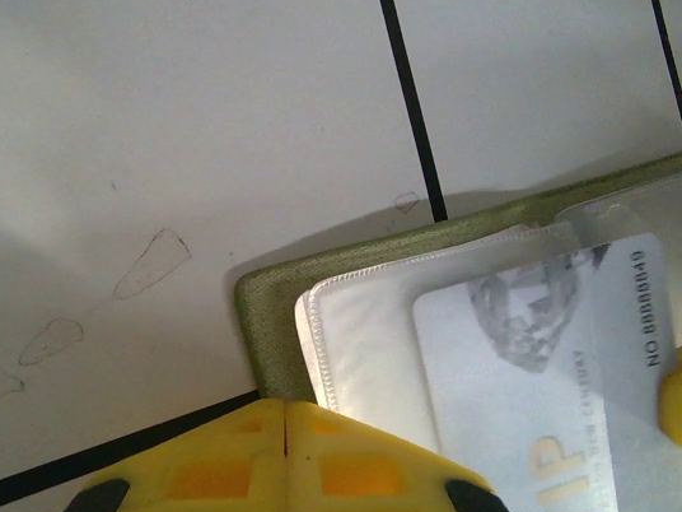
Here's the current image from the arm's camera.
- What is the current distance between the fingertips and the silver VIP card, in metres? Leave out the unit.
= 0.058
